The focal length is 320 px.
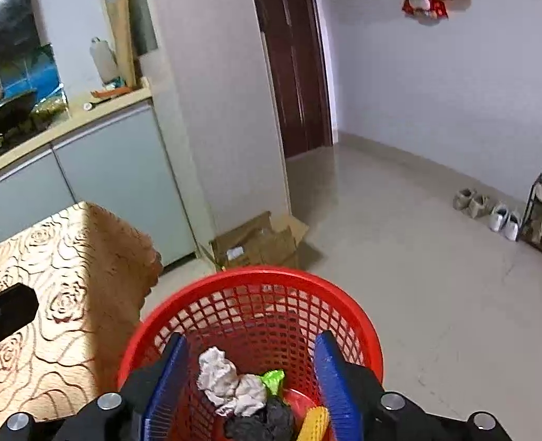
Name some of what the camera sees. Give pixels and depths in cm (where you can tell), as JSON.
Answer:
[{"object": "red basket", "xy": [254, 278], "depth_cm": 30.3}, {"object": "white crumpled net", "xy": [225, 380]}, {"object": "green scrap", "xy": [273, 379], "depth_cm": 34.5}, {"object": "yellow foam sleeve", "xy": [309, 436], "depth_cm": 27.6}, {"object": "black wad", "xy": [263, 429], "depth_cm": 27.5}]

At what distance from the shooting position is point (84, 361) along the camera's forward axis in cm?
22.5

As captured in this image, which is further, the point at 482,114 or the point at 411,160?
the point at 411,160

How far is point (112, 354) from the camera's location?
0.270 meters

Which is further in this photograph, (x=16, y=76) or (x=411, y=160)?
(x=411, y=160)

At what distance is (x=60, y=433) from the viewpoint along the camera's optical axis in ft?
0.179

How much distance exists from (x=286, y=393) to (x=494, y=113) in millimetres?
1656

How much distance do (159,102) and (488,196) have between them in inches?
63.31

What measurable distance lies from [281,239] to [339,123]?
156.7 cm

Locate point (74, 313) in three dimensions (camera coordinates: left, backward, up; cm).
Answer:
(20.0, -27.5, -9.0)

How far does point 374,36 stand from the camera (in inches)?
66.46

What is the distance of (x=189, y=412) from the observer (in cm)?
28.0

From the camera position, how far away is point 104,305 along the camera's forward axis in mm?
327

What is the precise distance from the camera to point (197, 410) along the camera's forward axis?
29.4cm

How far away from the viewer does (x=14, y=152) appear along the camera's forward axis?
2.626 feet

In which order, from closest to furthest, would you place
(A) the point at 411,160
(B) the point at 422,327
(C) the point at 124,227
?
(C) the point at 124,227 → (B) the point at 422,327 → (A) the point at 411,160

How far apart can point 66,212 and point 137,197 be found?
2.178ft

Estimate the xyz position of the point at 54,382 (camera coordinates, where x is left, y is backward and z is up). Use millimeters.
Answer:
(187, -205, -133)
